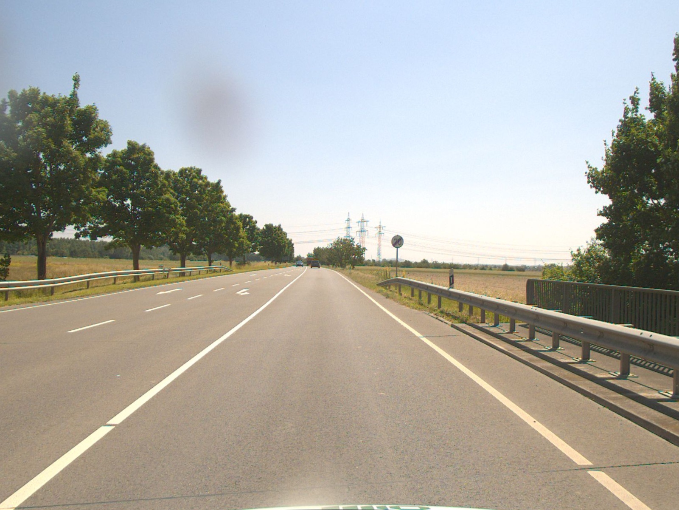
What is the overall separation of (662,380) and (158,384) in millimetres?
5934

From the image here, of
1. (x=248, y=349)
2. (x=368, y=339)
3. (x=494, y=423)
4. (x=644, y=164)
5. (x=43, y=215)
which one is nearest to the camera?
(x=494, y=423)

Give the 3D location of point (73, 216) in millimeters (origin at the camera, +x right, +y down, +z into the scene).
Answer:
(-11924, -1647, 30687)

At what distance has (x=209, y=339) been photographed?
12818mm

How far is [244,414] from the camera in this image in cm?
656

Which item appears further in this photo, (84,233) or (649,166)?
(84,233)

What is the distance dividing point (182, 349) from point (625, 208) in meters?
14.3

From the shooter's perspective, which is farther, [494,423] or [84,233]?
[84,233]

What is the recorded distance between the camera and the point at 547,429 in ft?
20.0

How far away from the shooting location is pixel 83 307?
70.1 ft

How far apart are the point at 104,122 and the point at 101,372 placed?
85.1 feet

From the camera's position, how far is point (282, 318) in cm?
1775

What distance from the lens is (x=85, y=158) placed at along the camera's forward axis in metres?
33.6

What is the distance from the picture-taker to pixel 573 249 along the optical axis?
2203 centimetres

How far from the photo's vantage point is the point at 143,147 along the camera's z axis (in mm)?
46384

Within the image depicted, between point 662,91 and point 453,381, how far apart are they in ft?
53.2

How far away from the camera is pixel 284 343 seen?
12.3 metres

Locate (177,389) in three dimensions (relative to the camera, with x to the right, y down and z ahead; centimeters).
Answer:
(-184, 146, 782)

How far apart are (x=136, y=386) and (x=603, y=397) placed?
525 centimetres

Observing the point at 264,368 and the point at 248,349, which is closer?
the point at 264,368

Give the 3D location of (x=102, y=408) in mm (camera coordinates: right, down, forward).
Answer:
(-2364, 1456, 6855)

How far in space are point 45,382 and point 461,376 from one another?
5.11 m

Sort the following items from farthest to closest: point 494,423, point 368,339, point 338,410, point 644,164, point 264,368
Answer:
point 644,164 → point 368,339 → point 264,368 → point 338,410 → point 494,423
